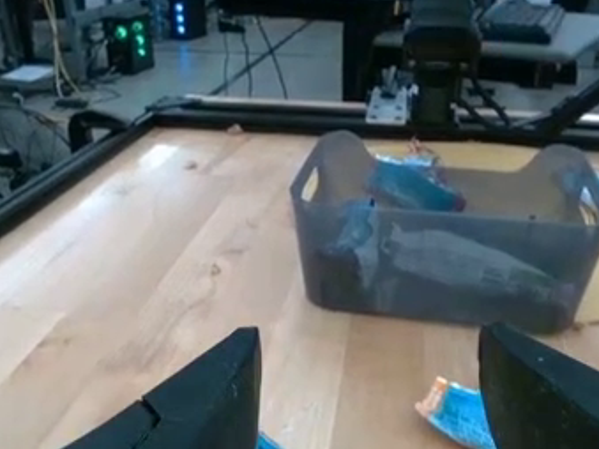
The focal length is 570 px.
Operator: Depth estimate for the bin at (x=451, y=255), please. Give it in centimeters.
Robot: 34.5 centimeters.
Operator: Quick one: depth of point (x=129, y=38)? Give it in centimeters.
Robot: That's 462.4 centimeters.
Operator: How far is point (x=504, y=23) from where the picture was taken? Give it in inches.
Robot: The depth is 39.5 inches.
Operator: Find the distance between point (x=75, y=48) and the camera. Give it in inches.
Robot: Its depth is about 173.5 inches.
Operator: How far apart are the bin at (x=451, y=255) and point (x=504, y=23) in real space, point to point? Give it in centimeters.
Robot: Around 80.3 centimeters.
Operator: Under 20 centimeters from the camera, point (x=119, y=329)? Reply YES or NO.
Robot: NO
